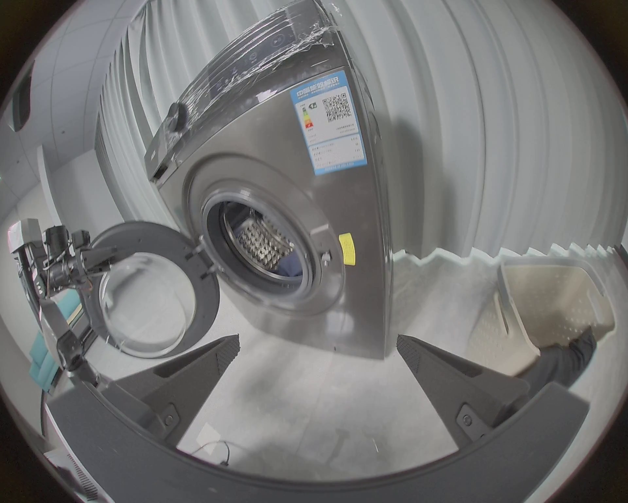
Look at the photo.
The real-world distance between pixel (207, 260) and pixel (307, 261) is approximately 347 mm.
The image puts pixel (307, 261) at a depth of 321 mm.
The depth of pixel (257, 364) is 606 mm.
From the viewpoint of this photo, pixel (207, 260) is 468 mm away.
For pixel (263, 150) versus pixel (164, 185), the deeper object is pixel (164, 185).
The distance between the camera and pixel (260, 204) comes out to 279 mm.
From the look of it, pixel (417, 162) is 562 mm from the camera.
